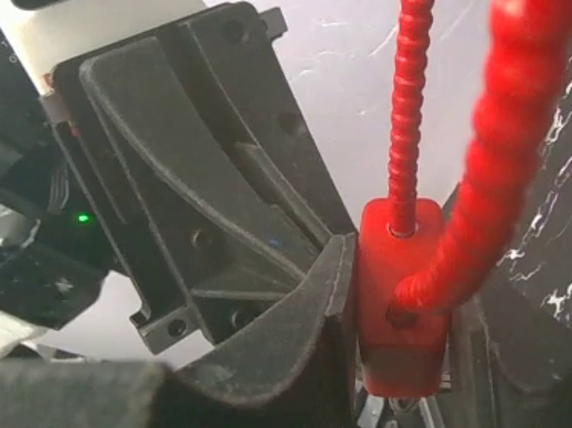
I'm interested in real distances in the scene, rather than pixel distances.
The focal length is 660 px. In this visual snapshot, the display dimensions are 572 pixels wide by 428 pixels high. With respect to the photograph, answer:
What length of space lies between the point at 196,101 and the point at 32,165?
12.6 centimetres

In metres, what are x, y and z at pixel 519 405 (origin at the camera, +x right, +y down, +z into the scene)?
(0.021, 0.018, 0.058)

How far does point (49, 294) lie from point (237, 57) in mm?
177

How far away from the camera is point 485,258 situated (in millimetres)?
72

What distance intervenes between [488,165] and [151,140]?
142 mm

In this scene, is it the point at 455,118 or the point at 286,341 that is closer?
the point at 286,341

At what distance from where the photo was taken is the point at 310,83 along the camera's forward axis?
73.9 centimetres

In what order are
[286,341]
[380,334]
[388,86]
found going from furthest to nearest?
[388,86] → [380,334] → [286,341]

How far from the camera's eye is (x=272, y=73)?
20.3cm

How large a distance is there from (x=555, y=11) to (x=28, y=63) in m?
0.18

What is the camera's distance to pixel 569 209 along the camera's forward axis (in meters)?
0.55

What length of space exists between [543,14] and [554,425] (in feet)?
0.10

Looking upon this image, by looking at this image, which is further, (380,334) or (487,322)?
(380,334)

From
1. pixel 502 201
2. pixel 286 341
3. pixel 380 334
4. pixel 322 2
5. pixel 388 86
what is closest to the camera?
pixel 502 201

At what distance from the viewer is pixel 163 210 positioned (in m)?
0.20

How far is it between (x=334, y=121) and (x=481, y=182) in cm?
71.3

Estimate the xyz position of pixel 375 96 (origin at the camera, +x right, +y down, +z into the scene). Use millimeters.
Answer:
(104, -135, 750)

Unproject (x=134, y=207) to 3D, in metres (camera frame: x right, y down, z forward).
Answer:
(-0.044, -0.002, 0.210)

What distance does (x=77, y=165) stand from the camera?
8.29 inches

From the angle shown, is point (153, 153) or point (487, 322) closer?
point (487, 322)

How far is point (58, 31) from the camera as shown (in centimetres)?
20.4

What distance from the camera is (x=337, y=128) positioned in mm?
771

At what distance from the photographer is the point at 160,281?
0.23 metres
